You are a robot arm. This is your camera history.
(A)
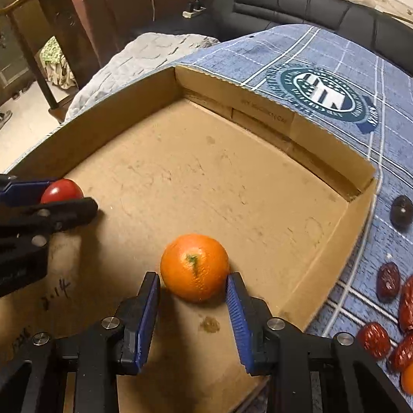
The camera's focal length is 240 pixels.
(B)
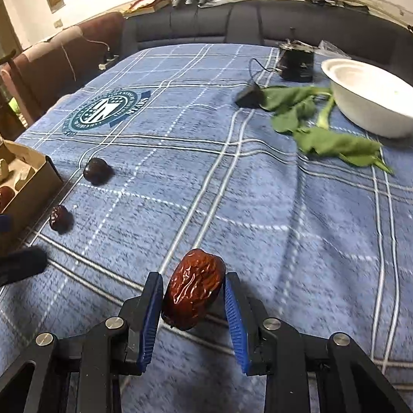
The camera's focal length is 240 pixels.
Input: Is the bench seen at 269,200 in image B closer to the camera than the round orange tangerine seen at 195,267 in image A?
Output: No.
